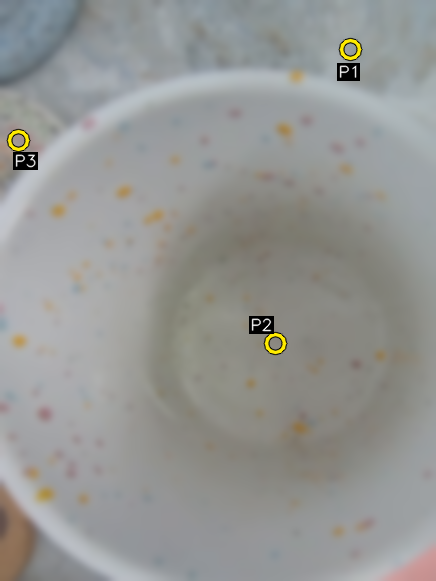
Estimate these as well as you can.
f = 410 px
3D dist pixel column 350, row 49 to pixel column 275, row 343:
6 inches.
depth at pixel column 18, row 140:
8 inches.
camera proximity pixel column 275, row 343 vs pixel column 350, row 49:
Pixel column 275, row 343.
